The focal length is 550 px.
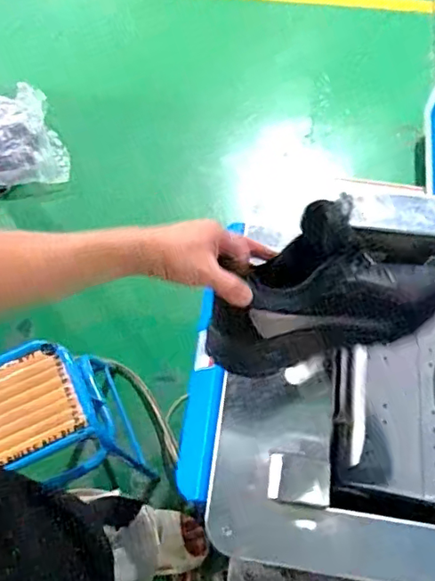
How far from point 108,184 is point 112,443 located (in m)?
1.090

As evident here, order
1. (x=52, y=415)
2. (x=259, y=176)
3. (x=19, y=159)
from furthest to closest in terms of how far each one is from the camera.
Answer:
(x=259, y=176)
(x=19, y=159)
(x=52, y=415)

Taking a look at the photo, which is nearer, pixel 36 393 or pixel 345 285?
pixel 345 285

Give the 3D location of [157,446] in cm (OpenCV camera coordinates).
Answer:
(-18.6, 47.7, 168.4)

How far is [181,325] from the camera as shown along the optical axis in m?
1.582

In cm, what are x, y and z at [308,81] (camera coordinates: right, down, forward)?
(34.0, -78.5, 206.9)

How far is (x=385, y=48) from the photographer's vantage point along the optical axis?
82.56 inches

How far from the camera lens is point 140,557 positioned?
69.5cm

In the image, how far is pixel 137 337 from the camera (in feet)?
5.202

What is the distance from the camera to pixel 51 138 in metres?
1.845

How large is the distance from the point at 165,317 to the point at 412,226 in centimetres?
82.4

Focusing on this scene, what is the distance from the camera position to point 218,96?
2.098 metres

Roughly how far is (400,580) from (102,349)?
1038 mm

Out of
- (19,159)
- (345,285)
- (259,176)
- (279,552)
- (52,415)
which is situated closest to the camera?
(345,285)

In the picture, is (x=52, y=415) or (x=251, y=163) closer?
(x=52, y=415)

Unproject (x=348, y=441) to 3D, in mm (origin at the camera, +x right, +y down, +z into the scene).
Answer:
(189, 219, 813)

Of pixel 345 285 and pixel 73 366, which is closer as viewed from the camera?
pixel 345 285

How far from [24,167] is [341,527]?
1487mm

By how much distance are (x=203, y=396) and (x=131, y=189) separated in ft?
3.972

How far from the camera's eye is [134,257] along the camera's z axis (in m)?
0.558

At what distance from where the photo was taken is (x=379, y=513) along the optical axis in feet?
2.515

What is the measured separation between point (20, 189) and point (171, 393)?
2.780 feet

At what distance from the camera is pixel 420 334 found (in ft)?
2.991
